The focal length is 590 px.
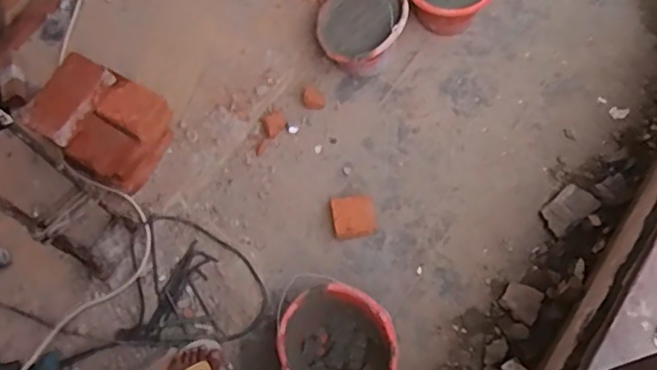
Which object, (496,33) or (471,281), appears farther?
(496,33)

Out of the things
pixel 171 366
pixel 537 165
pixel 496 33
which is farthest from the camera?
pixel 496 33

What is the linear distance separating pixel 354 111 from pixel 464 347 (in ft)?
2.225

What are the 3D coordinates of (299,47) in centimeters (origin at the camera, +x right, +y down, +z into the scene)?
(-8.6, -40.2, 172.1)

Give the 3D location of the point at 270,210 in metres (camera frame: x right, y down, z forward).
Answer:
(-0.151, 0.067, 1.550)

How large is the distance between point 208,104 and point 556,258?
3.199ft

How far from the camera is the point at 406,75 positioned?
1703 mm

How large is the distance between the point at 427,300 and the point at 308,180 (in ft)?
1.437

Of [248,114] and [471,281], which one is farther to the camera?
[248,114]

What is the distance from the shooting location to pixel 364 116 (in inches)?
63.76

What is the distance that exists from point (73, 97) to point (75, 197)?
10.25 inches

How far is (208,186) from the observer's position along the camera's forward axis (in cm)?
156.1

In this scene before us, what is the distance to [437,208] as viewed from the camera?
150.3 centimetres

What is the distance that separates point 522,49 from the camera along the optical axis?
1672 millimetres

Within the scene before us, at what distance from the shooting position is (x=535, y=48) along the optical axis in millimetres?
1662

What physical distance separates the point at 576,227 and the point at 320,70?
0.806 m

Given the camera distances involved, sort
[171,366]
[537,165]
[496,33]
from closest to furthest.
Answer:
[171,366] → [537,165] → [496,33]

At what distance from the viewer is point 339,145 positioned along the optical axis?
159.4 cm

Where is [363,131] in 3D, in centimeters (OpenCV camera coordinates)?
(9.4, -14.4, 159.8)

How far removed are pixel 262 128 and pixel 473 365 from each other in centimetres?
81.4

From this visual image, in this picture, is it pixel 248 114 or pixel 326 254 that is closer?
pixel 326 254

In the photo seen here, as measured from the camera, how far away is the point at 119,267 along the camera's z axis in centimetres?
146.0

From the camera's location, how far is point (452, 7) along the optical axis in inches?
62.07
